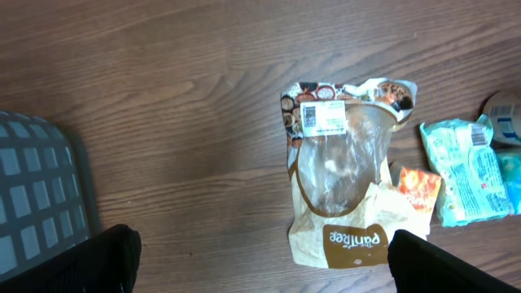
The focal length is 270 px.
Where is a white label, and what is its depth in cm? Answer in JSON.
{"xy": [322, 114], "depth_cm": 29.4}
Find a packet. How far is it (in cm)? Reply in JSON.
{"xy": [473, 200], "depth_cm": 29.4}
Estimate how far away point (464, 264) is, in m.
0.068
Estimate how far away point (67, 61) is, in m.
0.335
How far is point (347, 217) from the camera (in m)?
0.290
